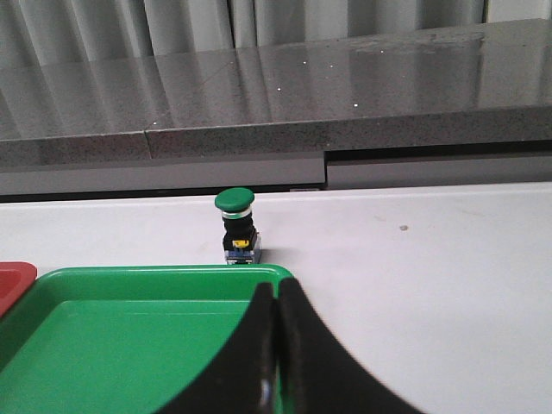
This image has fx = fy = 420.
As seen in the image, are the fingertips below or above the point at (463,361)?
above
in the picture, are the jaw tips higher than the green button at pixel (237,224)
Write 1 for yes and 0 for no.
0
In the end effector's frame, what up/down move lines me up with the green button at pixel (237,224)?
down by 94 mm
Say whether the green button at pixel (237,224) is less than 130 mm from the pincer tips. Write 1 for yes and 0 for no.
0
